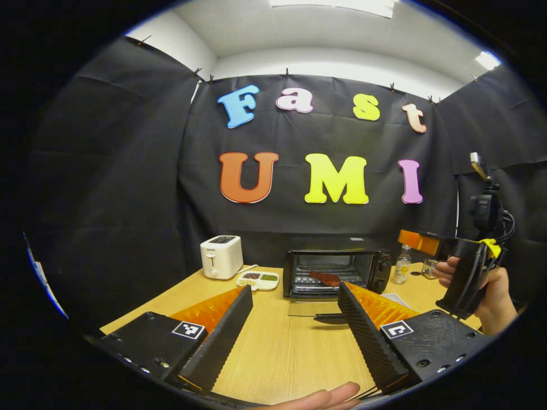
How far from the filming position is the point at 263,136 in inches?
35.78

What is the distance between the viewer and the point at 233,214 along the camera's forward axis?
0.878 meters

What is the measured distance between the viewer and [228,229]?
2.882 ft

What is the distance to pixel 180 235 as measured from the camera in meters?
0.876

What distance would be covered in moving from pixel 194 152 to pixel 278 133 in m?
0.466

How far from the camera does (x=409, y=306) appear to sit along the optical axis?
0.345 m

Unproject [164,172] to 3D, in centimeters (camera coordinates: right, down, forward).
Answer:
(-54.4, -18.4, 77.7)

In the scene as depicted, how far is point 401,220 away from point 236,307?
0.971 meters

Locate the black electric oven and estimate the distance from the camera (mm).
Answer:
(334,267), 645 mm

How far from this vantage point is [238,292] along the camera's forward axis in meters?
0.126

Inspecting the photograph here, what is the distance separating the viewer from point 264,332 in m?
0.336

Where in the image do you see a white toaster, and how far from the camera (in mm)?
(221,256), 611 mm

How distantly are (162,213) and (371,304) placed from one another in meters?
0.918

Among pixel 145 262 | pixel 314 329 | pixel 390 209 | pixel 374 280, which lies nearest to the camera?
pixel 314 329

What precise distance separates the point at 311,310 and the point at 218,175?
31.49 inches

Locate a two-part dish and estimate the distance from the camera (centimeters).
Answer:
[258,279], 62.6 centimeters

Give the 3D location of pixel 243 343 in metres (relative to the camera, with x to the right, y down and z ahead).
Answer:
(-0.081, 0.344, 0.286)

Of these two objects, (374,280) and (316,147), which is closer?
(374,280)

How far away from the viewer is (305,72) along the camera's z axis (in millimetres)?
918

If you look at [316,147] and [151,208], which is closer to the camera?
[151,208]
